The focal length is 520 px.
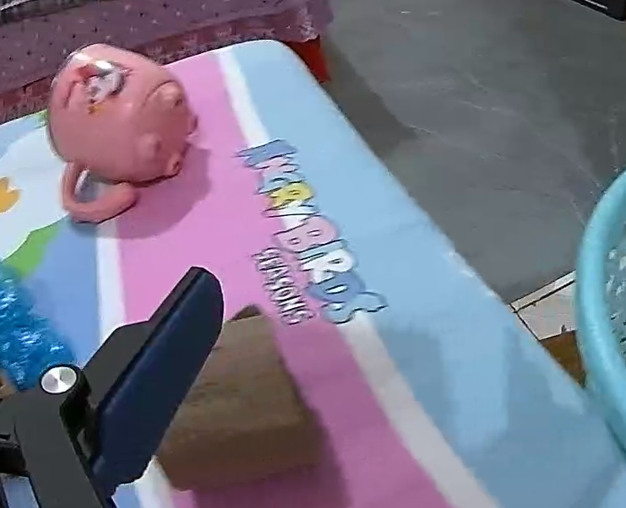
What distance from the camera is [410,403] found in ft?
0.639

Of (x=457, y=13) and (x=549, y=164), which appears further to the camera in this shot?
(x=457, y=13)

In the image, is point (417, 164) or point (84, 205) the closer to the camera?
point (84, 205)

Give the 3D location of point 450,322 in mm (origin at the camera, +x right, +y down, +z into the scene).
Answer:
(57, 30, 217)

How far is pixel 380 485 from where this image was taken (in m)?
0.175

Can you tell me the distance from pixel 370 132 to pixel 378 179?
91.7cm

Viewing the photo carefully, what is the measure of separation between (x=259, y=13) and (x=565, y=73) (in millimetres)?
845

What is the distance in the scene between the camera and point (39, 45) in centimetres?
89.0

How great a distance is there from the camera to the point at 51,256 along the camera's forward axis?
0.281 meters

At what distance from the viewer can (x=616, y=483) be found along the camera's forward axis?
0.499 feet

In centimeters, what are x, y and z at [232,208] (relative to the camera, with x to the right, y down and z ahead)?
(-4.4, -2.4, 28.1)

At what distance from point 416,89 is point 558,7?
2.556ft

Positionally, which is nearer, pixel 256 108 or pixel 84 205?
pixel 84 205

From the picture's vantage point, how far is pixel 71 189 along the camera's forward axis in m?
0.298

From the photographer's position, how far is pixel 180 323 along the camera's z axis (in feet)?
0.336

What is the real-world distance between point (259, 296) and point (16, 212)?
19.5 centimetres

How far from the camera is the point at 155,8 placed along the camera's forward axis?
35.79 inches
